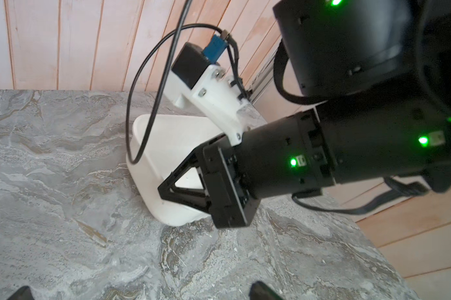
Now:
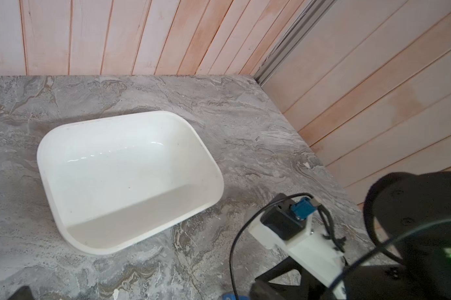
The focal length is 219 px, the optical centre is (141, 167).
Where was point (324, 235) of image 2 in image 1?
moved
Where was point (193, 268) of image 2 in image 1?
[182, 291]
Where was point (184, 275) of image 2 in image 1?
[171, 298]
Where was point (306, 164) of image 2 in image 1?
hidden
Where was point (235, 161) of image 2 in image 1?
hidden
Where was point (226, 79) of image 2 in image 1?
hidden
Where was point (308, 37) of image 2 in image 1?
hidden
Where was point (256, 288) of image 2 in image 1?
on the gripper
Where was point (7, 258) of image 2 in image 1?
out of view
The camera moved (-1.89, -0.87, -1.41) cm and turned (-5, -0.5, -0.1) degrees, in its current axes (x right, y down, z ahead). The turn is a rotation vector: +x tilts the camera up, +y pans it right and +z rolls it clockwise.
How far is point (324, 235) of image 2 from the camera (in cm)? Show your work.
Match in image 1: it moved, so can't triangulate
Depth by eye ≈ 21.5 cm
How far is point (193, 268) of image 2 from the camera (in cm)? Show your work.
Match in image 1: (182, 291)
Lens distortion: small, but non-square pixels can throw off triangulation
Depth by eye ≈ 31.1 cm
